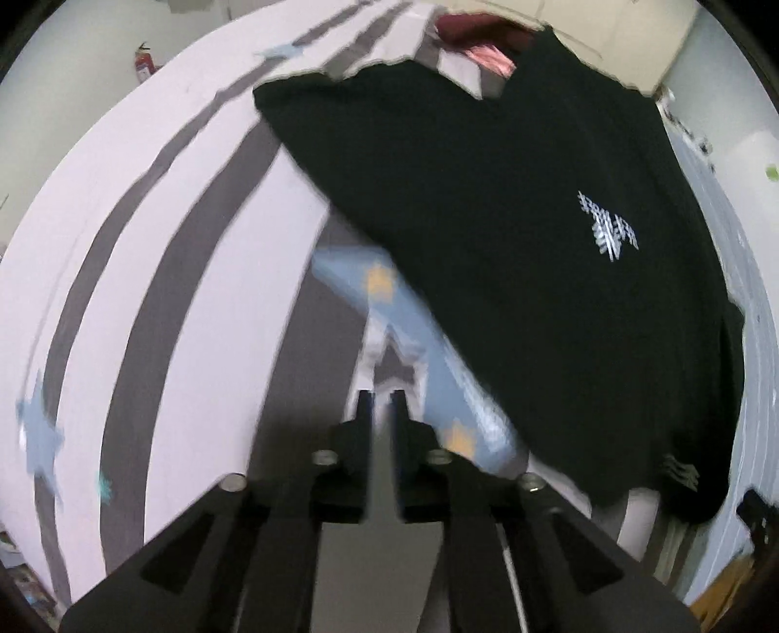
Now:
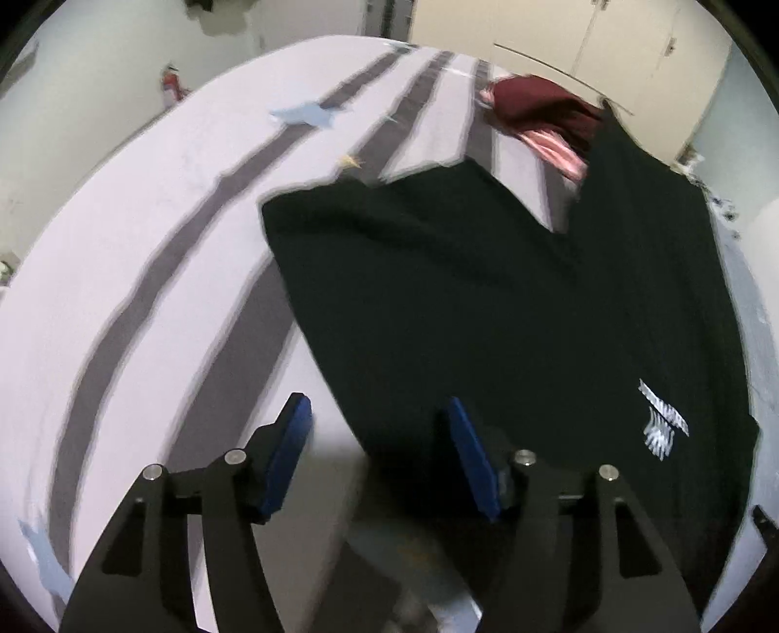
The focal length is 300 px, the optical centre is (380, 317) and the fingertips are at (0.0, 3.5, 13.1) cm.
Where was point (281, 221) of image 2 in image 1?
[268, 98]
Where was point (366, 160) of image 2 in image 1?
[330, 69]
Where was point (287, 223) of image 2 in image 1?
[273, 99]
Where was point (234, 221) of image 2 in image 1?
[232, 109]
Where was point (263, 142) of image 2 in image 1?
[249, 70]
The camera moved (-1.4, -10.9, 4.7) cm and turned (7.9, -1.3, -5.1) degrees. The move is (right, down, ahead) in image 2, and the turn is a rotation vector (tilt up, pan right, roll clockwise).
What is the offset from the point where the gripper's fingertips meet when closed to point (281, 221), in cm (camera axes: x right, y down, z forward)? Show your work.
In image 1: (268, 98)
Lens distortion: too large to triangulate
Depth: about 18.0 cm
Right of the camera: about -6.4 cm
Down from the camera: about -6.2 cm
Offset = (right, down, depth) - fingertips = (-6.4, -6.2, 18.0) - (0.0, 3.5, 13.1) = (-6.4, -9.7, 4.9) cm
Would closing now pinch that exact spot? no
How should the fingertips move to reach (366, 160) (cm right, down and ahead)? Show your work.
In image 1: (330, 69)
Lens distortion: too large to triangulate
Depth: about 23.5 cm
Right of the camera: about -1.2 cm
Down from the camera: about -13.7 cm
Offset = (right, down, depth) - fingertips = (-1.2, -13.7, 23.5) - (0.0, 3.5, 13.1) = (-1.2, -17.2, 10.4) cm
Would closing now pinch that exact spot? no
